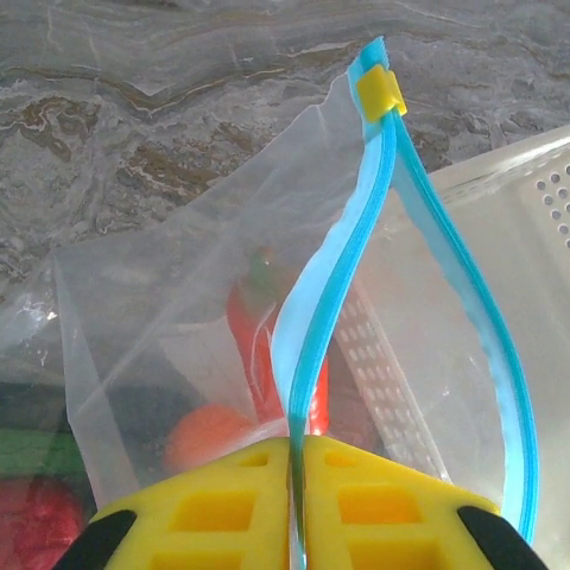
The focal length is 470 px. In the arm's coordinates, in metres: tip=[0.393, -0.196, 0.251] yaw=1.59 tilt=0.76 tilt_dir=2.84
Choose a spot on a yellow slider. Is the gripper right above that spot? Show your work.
Yellow slider: pixel (379, 90)
Going straight down, the gripper lands at: (198, 430)
Gap right in the image: about 0.025 m
Gap up in the image: about 0.094 m
Image right, in the arm's axes = (cos(yaw), sin(yaw)) = (cos(1.59), sin(1.59)) = (-0.019, 1.000)
Image up, in the arm's axes = (-sin(yaw), cos(yaw)) = (-1.000, -0.019)
Move = gap right * image right + gap up * image up = 0.025 * (-0.019, 1.000) + 0.094 * (-1.000, -0.019) = (-0.094, 0.023) m
New position = tip + move = (0.393, -0.196) + (-0.094, 0.023) = (0.299, -0.173) m
Length of the move = sqrt((-0.094)^2 + 0.023^2) = 0.097 m
Lined up (within 0.02 m)? 0.097 >= 0.02, so no
